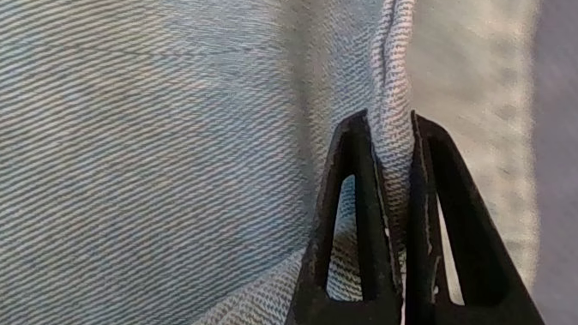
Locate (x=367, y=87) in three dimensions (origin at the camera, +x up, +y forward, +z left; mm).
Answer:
(19, 139, -20)

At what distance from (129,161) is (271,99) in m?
0.046

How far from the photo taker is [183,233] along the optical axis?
0.553 feet

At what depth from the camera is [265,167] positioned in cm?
16.8

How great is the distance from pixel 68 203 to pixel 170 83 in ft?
0.147

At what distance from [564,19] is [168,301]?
0.229 m

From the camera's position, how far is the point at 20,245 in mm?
162

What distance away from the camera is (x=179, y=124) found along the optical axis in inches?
6.71

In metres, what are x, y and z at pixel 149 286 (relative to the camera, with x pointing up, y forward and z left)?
(-0.036, 0.167, 0.040)

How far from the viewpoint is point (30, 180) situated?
0.534 feet

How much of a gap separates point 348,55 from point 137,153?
0.225 feet

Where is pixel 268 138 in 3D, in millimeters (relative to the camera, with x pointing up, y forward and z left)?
(7, 169, 6)

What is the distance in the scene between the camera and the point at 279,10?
0.172 m

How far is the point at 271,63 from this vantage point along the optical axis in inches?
6.74

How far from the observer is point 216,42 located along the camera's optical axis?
0.564ft

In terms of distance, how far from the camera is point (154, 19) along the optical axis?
6.65 inches

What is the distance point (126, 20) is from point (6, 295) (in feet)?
0.276
